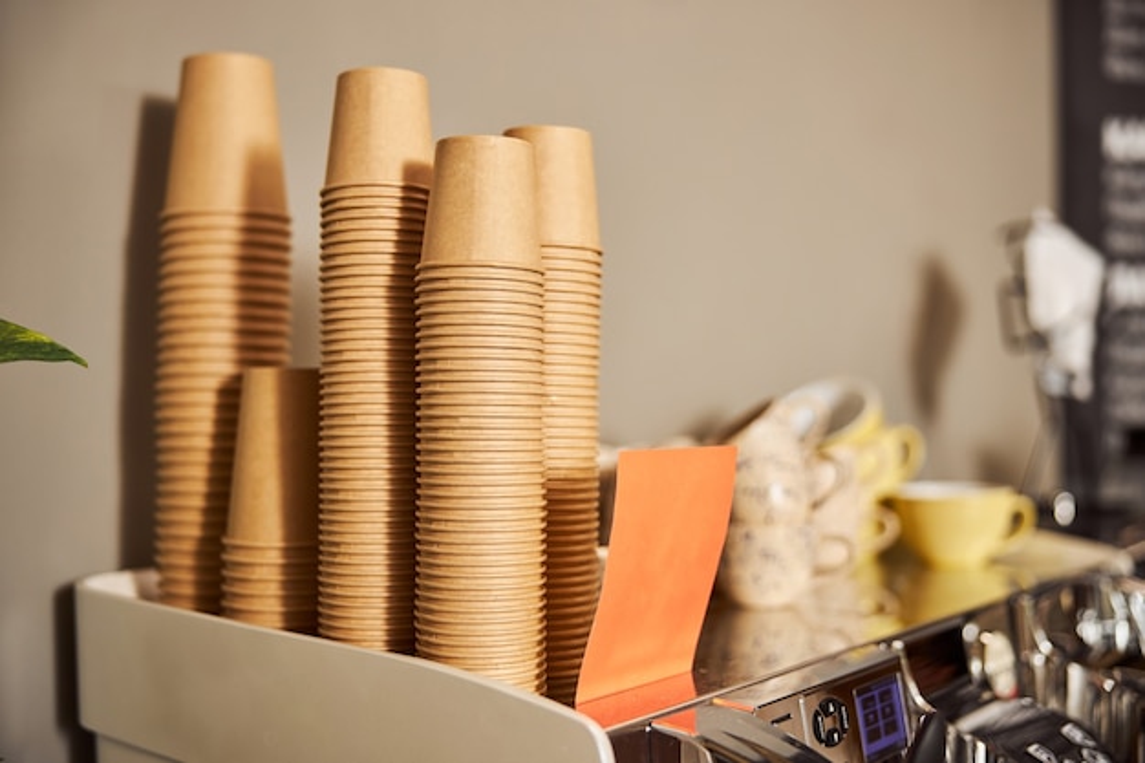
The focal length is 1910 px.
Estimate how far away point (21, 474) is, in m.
1.216
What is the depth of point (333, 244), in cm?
111.5
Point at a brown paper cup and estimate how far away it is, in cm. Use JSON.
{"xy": [277, 458], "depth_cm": 115.9}
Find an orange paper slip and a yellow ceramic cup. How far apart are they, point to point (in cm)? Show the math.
Orange paper slip: at (657, 568), depth: about 109.3 cm
Yellow ceramic cup: at (961, 520), depth: about 162.5 cm
Offset in the image plane: about 28.2 cm
Depth offset = 162.5 - 109.3 = 53.2 cm
Total distance = sqrt(offset in the image plane^2 + depth offset^2) = sqrt(28.2^2 + 53.2^2) = 60.2 cm
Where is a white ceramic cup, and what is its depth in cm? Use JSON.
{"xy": [774, 562], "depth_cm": 136.4}
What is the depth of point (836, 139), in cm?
192.8
